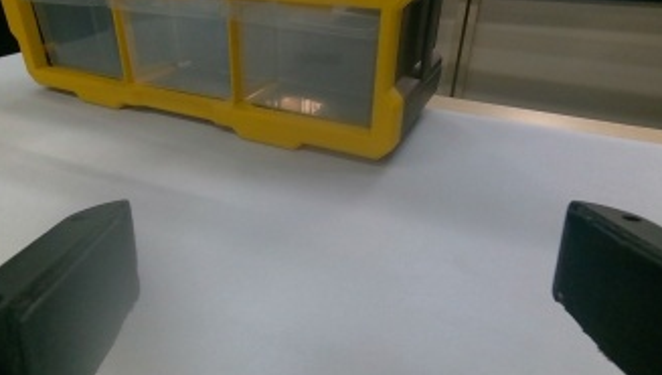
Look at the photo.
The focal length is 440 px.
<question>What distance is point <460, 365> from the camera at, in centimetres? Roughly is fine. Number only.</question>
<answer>18</answer>
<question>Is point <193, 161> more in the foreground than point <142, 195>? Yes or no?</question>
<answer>no</answer>
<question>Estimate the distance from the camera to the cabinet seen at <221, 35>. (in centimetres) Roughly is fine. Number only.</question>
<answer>34</answer>
